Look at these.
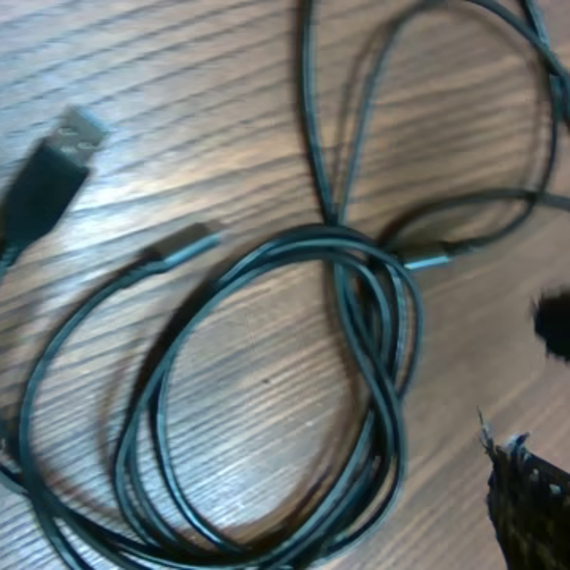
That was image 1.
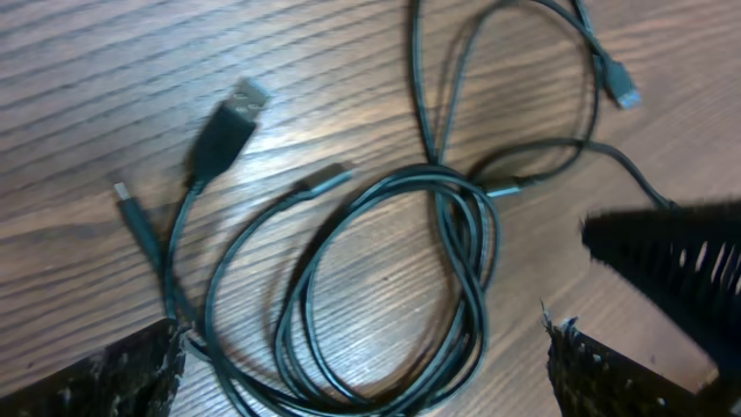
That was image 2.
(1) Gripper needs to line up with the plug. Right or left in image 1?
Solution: left
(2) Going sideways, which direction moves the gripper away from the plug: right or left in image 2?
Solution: right
